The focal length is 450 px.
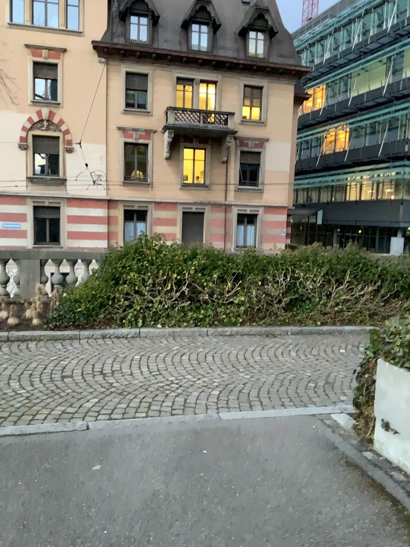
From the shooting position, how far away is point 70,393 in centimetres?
433

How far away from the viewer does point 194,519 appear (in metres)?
2.32

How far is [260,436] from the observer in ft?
11.1

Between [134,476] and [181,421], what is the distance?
0.89 meters

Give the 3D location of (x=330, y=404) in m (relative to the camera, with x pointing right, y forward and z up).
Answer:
(1.23, 4.40, -1.33)

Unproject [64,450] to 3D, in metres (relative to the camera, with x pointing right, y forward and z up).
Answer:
(-0.96, 3.09, -1.25)

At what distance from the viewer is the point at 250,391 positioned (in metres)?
4.57

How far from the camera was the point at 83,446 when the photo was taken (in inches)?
124

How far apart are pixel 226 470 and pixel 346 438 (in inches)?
39.9

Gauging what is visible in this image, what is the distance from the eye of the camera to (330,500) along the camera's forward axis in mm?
2656

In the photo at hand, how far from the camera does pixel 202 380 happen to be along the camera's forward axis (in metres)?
4.68

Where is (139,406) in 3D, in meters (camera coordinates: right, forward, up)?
(-0.59, 4.08, -1.25)

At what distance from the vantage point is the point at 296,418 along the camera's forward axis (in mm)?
3715

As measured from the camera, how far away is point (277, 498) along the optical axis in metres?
2.62
